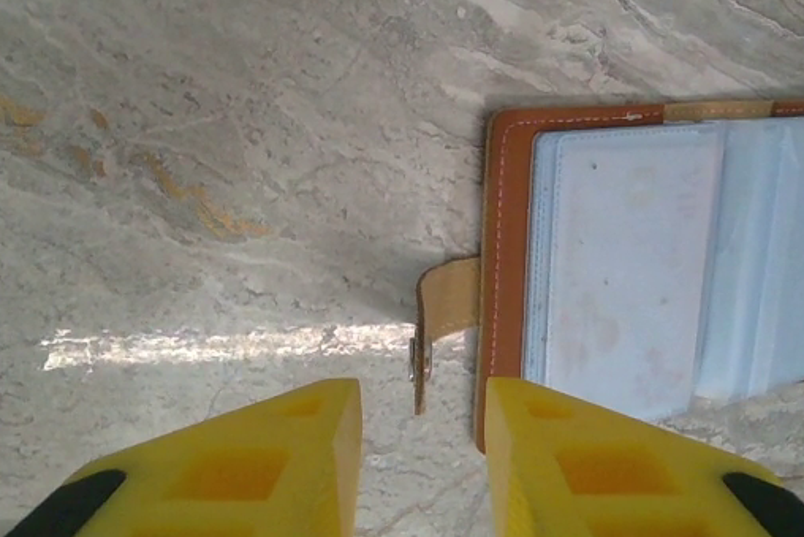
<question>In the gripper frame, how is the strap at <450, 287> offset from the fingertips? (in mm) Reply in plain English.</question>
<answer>The TCP reaches the strap at <450, 287> after a tool-frame translation of 8 mm to the right, 30 mm down and 74 mm forward.</answer>
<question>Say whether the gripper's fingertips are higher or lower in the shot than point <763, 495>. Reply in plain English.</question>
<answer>In the shot, the gripper's fingertips appear higher than point <763, 495>.</answer>
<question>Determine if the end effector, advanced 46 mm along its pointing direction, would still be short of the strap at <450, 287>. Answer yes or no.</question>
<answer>yes</answer>
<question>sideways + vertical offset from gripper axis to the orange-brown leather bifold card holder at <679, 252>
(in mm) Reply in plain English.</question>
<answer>To line the gripper up with the orange-brown leather bifold card holder at <679, 252> in its own frame, it should move 79 mm to the right and 30 mm down.</answer>
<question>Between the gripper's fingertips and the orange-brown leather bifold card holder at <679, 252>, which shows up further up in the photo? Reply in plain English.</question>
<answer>In the photo, the orange-brown leather bifold card holder at <679, 252> appears further up.</answer>
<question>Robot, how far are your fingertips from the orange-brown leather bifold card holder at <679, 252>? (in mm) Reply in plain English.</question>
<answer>The orange-brown leather bifold card holder at <679, 252> is located 125 mm from the end effector's fingertips.</answer>
